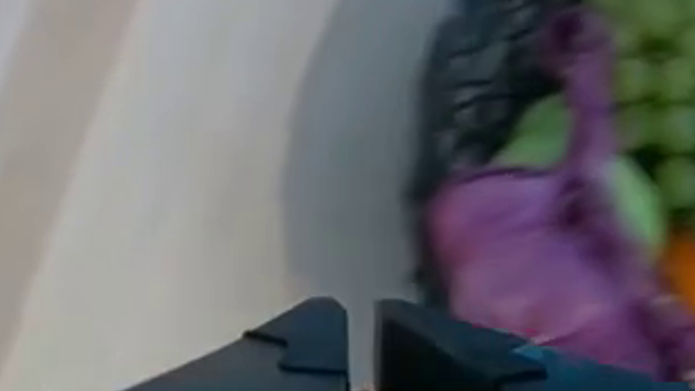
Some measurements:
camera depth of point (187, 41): 35 centimetres
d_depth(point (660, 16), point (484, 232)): 6 centimetres
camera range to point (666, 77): 29 centimetres
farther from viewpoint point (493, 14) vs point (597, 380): point (493, 14)
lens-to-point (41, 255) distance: 35 centimetres
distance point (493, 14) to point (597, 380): 23 centimetres
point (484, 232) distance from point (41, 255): 22 centimetres
